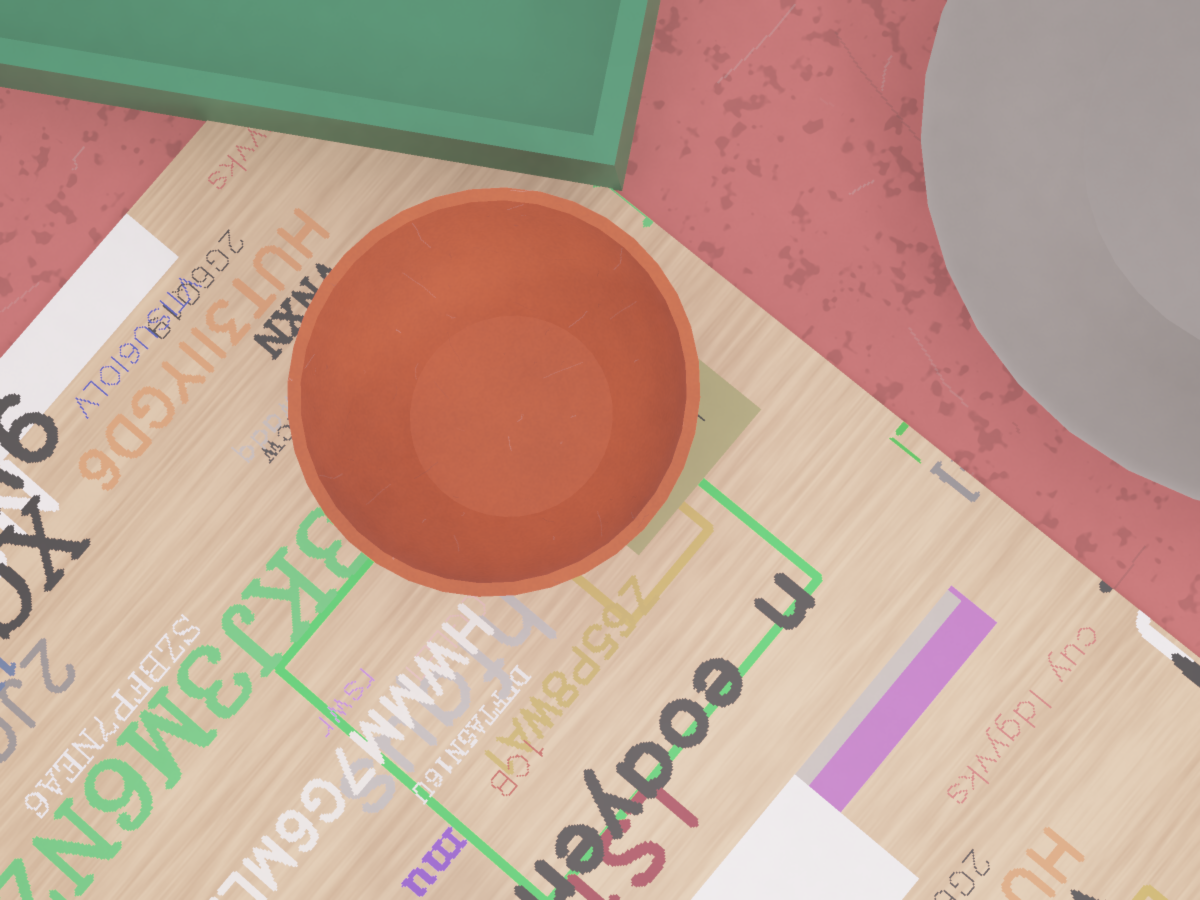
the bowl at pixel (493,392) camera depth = 57.5 centimeters
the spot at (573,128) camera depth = 58.6 centimeters
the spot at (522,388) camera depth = 57.4 centimeters
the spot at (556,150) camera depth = 56.5 centimeters
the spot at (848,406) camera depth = 57.1 centimeters
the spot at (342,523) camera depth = 53.9 centimeters
